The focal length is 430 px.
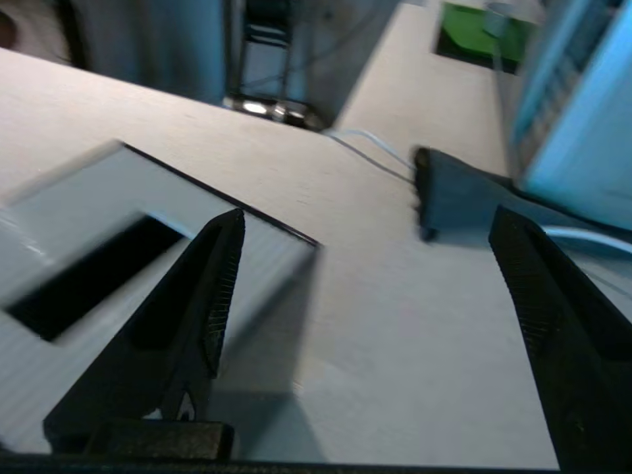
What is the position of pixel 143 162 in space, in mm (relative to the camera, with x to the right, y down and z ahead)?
(-92, -40, 233)

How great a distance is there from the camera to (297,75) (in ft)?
5.214

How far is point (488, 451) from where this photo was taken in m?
0.296

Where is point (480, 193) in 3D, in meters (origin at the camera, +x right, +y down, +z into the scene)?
(0.168, -0.045, 0.426)

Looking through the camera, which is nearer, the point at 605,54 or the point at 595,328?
the point at 595,328

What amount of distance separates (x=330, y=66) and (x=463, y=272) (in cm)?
130.3

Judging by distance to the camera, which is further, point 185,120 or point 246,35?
point 246,35

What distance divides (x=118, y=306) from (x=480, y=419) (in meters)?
0.269

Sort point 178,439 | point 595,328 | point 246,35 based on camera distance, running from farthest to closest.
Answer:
point 246,35
point 595,328
point 178,439

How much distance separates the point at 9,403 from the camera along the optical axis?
138 millimetres

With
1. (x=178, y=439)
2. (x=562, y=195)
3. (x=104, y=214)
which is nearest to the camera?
(x=178, y=439)

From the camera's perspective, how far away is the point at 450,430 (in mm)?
304

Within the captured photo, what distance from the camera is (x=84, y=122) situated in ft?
1.663

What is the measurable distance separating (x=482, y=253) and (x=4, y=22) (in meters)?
1.625

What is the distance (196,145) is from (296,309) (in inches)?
13.45

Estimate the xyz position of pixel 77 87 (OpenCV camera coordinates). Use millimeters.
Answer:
(-304, -191, 559)

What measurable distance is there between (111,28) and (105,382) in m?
2.067

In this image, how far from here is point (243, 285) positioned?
0.601 feet

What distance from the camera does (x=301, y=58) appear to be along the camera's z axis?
152.8 centimetres

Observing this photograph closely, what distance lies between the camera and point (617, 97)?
384 mm

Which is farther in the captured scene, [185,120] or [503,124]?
[503,124]

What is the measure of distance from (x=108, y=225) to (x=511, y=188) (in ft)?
1.379

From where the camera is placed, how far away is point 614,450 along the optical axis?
0.209ft
